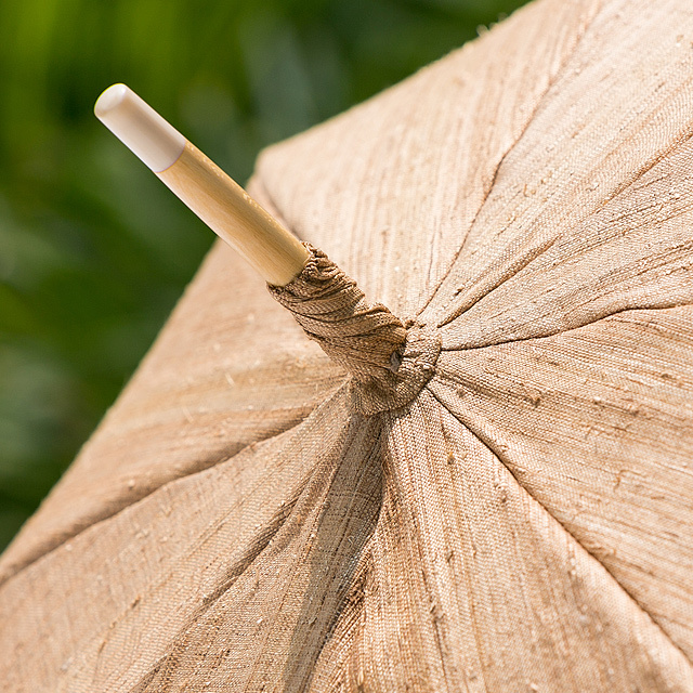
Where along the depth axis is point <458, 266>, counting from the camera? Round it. Roughly 39 cm.
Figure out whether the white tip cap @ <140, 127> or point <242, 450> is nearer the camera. The white tip cap @ <140, 127> is closer.
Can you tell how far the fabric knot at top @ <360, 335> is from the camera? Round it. I'd estimate 36 cm.
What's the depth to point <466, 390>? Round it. 37 cm from the camera.
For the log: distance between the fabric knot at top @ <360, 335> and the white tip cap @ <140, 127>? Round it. Just about 9 cm.
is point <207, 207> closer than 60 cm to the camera Yes.
